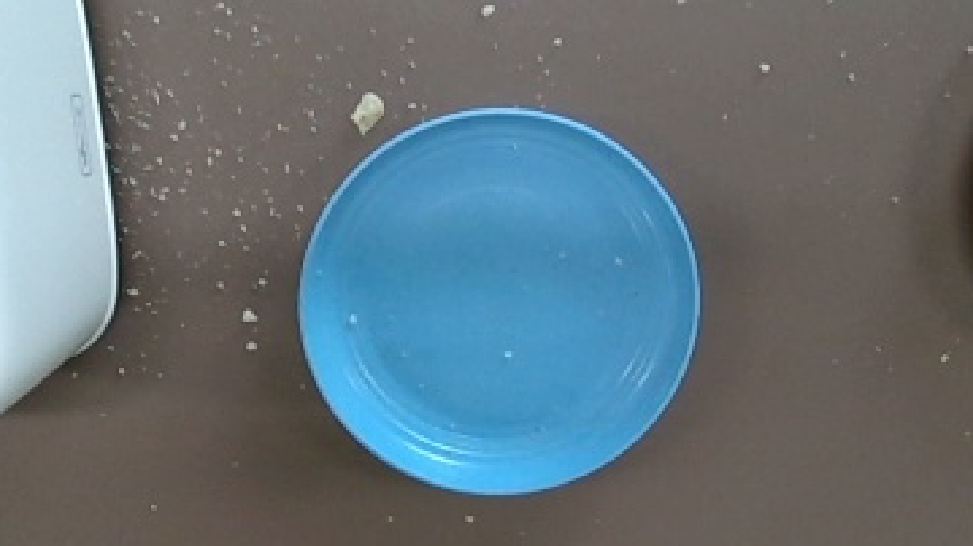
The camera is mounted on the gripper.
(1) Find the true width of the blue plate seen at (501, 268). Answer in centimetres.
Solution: 19.7 cm
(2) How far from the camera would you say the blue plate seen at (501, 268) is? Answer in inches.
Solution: 21.0 in
